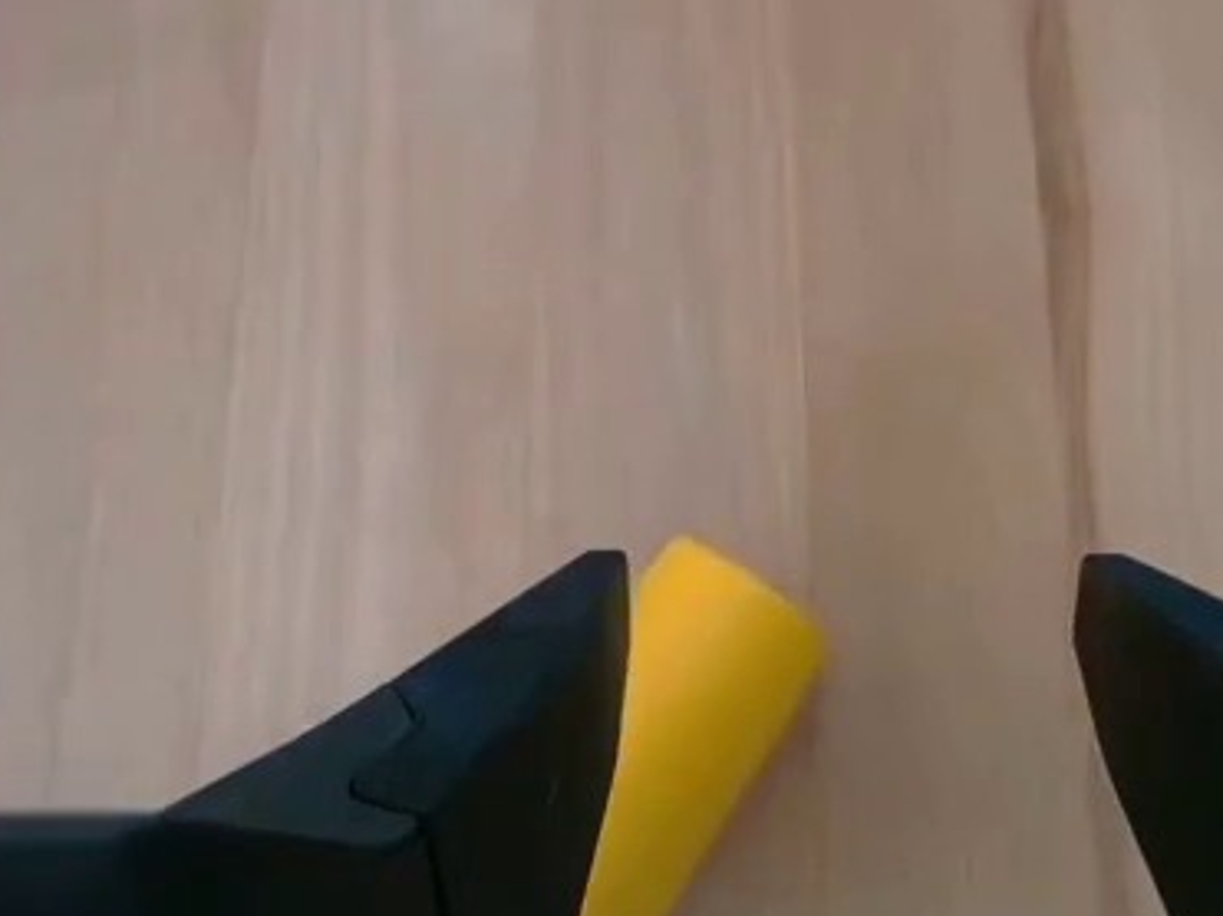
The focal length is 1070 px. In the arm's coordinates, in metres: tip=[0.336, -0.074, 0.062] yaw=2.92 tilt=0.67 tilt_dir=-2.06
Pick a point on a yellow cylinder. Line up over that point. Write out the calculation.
Yellow cylinder: pixel (726, 650)
Spot straight below the gripper: (773, 653)
Error right in the picture ≈ -0.006 m
Error up in the picture ≈ 0.000 m
Picture right, in the arm's axes = (cos(yaw), sin(yaw)) = (cos(2.92), sin(2.92)) = (-0.976, 0.220)
Picture up, in the arm's axes = (-sin(yaw), cos(yaw)) = (-0.220, -0.976)
Move = error right · picture right + error up · picture up = -0.006 · (-0.976, 0.220) + 0.000 · (-0.220, -0.976) = (0.006, -0.001) m
Target = tip + move = (0.336, -0.074) + (0.006, -0.001) = (0.342, -0.075) m
Length of the move = √(0.006² + (-0.001)²) = 0.006 m
Lined up before moving (within 0.02 m)? 0.006 < 0.02, so yes
